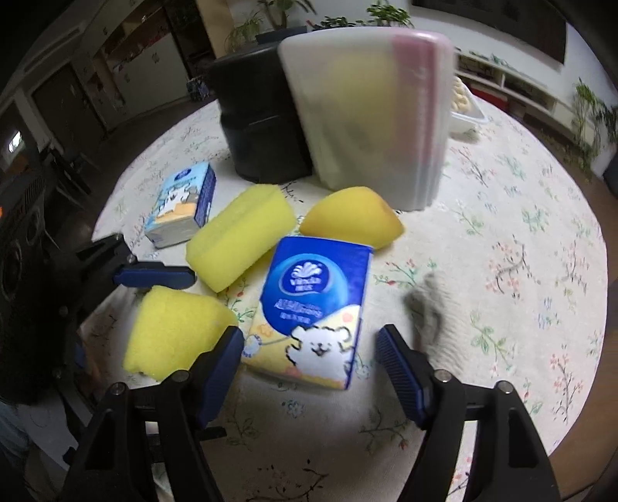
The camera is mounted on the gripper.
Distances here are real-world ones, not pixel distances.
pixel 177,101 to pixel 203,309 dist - 320.5 centimeters
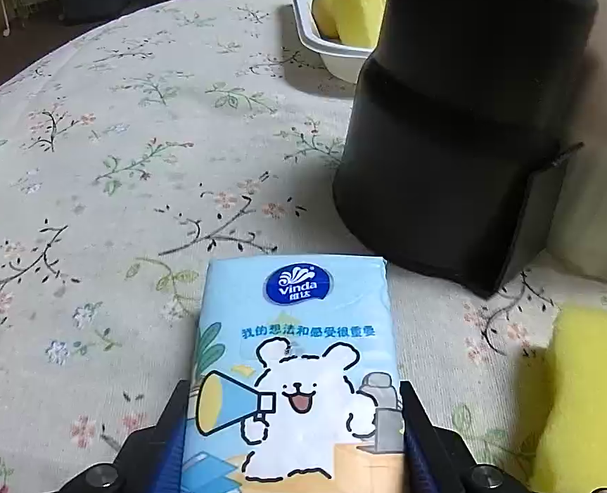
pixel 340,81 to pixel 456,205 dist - 15.1 centimeters
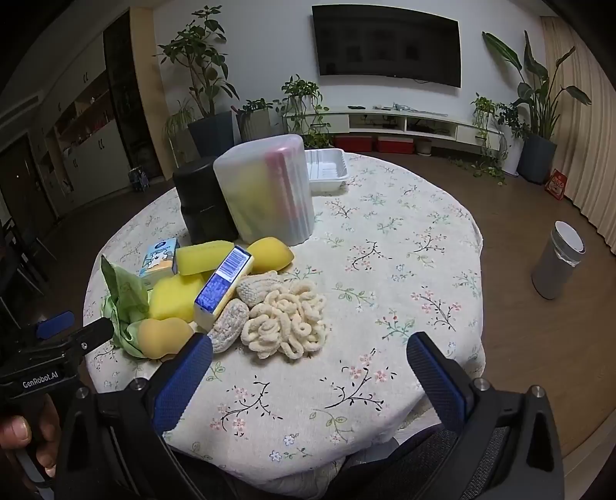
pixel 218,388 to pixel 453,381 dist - 17.4 centimeters
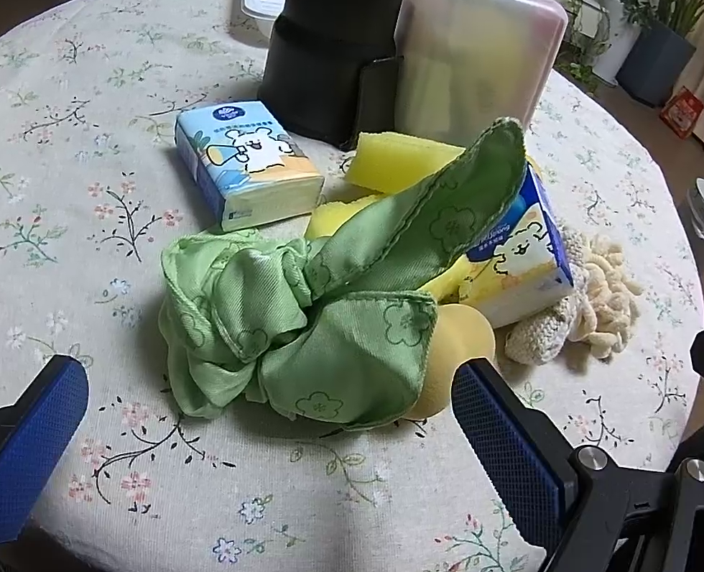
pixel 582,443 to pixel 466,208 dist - 14.4 centimeters
